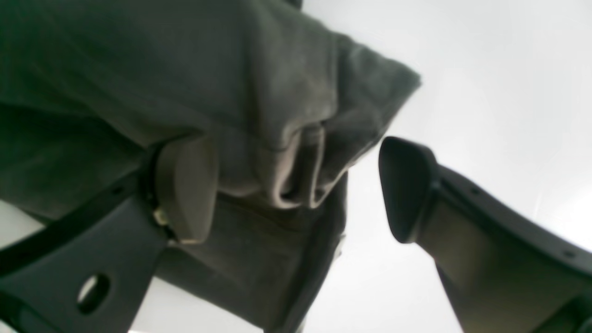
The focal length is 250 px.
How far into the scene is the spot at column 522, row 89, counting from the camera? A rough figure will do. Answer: 21 centimetres
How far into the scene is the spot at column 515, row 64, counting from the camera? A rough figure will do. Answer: 21 centimetres
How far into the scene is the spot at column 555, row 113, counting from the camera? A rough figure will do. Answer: 22 centimetres
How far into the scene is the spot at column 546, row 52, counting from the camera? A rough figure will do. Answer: 21 centimetres
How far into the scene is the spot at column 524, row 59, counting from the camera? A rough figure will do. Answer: 21 centimetres
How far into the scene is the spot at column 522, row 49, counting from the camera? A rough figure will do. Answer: 21 centimetres
